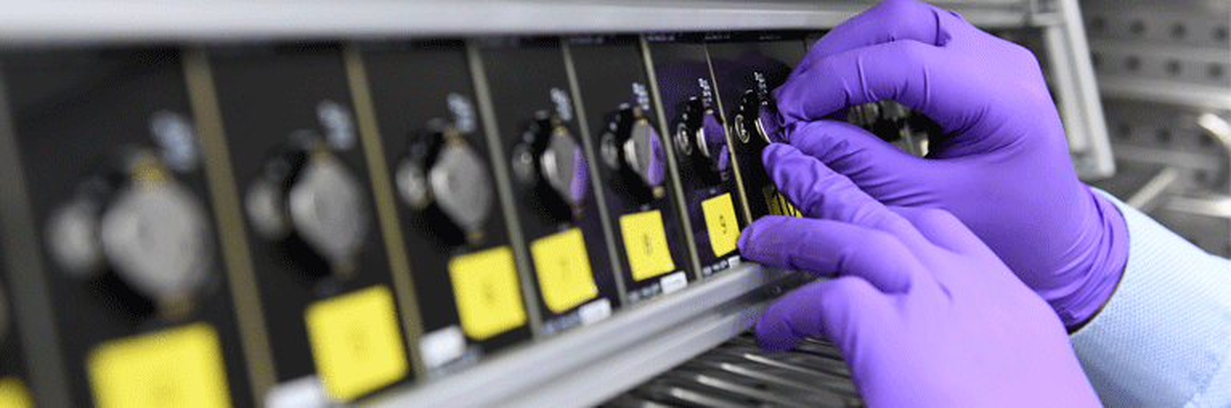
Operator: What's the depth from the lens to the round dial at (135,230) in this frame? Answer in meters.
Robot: 0.223 m
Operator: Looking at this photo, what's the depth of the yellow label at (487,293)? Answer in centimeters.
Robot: 30.3 cm
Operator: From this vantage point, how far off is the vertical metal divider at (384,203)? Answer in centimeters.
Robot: 27.9 cm
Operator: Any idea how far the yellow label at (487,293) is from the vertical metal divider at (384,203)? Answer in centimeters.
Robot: 5.1 cm
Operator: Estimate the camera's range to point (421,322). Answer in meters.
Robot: 0.283 m
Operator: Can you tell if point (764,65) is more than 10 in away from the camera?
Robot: yes
